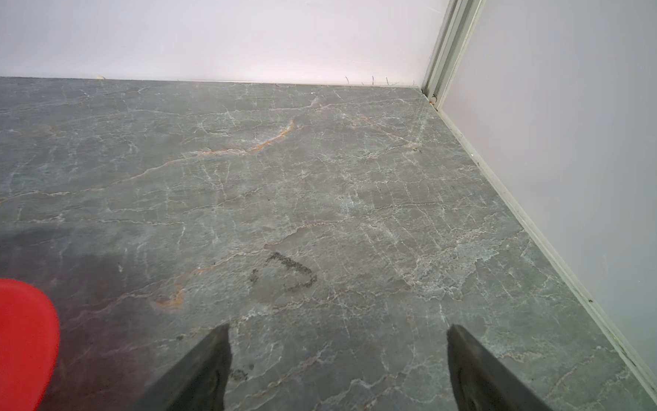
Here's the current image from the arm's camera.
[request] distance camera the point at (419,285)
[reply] 19.5 cm
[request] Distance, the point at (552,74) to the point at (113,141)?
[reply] 47.2 cm
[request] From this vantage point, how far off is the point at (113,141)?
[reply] 26.9 cm
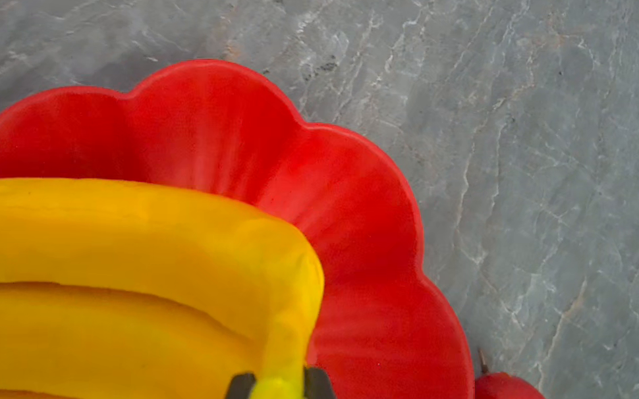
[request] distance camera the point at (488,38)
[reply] 33.9 cm
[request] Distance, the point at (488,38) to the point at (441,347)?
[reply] 22.7 cm
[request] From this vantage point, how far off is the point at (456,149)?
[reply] 31.1 cm
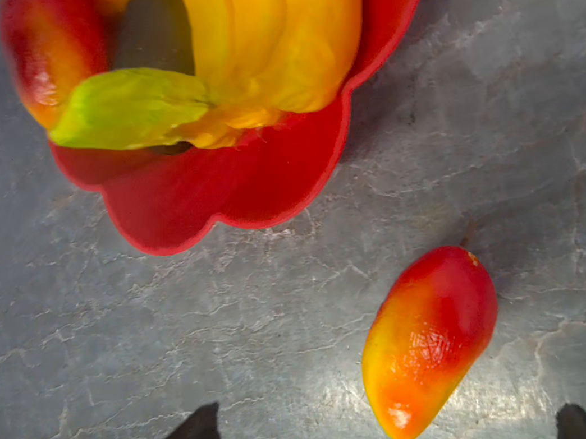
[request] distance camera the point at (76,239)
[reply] 35.6 cm
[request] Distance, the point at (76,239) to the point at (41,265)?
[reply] 5.1 cm
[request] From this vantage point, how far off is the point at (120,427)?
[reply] 32.5 cm
